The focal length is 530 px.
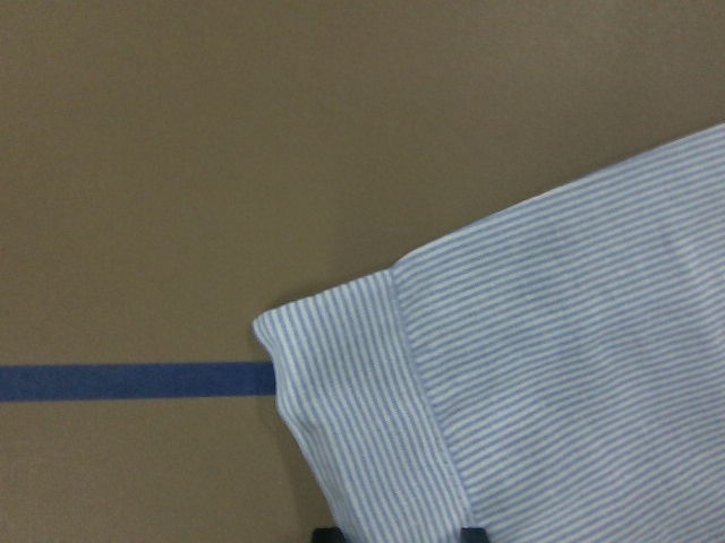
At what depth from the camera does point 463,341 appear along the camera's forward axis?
156 mm

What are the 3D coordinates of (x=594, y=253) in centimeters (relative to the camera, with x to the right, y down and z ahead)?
(7.0, -0.6, 16.1)

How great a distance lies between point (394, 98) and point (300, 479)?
0.374 ft

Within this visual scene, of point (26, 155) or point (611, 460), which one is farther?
point (611, 460)

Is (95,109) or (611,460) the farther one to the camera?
(611,460)

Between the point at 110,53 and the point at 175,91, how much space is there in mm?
18

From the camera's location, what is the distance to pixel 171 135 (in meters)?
0.142

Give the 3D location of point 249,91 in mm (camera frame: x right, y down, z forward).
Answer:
(-31, -50, 144)

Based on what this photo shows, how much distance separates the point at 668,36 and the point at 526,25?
4.7 cm

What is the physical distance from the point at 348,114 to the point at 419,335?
6.6 centimetres

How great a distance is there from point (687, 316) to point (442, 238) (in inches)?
3.24

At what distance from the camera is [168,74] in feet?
0.460

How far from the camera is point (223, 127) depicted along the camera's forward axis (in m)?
0.144

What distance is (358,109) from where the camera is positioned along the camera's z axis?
5.87 inches

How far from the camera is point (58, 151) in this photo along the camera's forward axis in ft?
0.451

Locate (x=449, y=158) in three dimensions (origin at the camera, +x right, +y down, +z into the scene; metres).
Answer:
(0.025, -0.034, 0.154)

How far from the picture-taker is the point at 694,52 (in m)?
0.164

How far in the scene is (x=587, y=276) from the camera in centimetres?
16.0

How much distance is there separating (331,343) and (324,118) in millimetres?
63

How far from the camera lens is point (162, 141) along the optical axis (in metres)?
0.141
